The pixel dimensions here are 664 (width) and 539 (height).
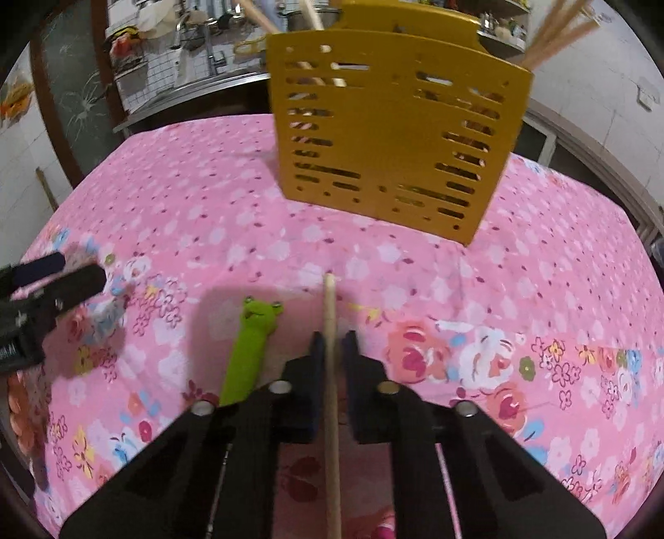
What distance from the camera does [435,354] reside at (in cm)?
12.1

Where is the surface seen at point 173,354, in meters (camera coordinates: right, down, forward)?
(-0.090, 0.047, 0.119)

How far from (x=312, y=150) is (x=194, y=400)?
16.7 cm

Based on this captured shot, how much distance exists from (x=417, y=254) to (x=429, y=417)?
0.11 meters

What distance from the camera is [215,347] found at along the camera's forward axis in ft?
0.41

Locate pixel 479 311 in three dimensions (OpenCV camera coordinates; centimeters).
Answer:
(8.8, 2.3, 13.5)

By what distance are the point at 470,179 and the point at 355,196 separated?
8.0 cm

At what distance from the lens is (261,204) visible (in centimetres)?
19.1

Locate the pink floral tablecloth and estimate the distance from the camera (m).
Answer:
[539,290], 0.140 m

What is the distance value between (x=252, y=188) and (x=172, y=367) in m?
0.16

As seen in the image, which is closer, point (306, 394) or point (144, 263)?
point (306, 394)

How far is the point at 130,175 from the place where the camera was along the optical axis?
25.1 centimetres

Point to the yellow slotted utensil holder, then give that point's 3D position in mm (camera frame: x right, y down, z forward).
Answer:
[394, 137], at (36, -79, 132)

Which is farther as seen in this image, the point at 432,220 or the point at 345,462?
the point at 432,220

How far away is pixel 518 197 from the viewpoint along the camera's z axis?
0.683 feet

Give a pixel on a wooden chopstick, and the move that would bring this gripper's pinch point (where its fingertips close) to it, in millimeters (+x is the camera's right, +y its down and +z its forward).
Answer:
(330, 307), offset (-2, -18, 5)

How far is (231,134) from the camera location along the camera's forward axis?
11.29 inches

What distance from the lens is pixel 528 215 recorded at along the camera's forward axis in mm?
190

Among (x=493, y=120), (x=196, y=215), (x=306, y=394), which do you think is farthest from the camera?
(x=196, y=215)

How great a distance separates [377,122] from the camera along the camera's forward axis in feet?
0.42
